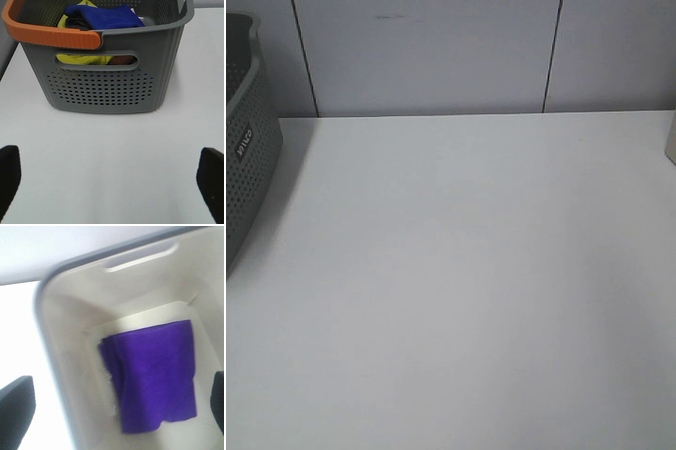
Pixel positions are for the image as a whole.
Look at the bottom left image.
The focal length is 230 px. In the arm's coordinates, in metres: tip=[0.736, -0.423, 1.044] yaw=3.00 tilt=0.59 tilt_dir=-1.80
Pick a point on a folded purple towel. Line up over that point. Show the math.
Folded purple towel: at (154, 375)
Going straight down, the gripper lands at: (108, 385)
Error right in the image ≈ 0.075 m
Error up in the image ≈ 0.017 m
Image right, in the arm's axes = (cos(yaw), sin(yaw)) = (cos(3.00), sin(3.00)) = (-0.990, 0.141)
Image up, in the arm's axes = (-sin(yaw), cos(yaw)) = (-0.141, -0.990)
Move = error right · image right + error up · image up = 0.075 · (-0.990, 0.141) + 0.017 · (-0.141, -0.990) = (-0.077, -0.006) m
Target = tip + move = (0.736, -0.423) + (-0.077, -0.006) = (0.659, -0.429) m
Distance to move = √((-0.077)² + (-0.006)²) = 0.077 m
Already lined up (within 0.02 m)? 0.077 ≥ 0.02, so no
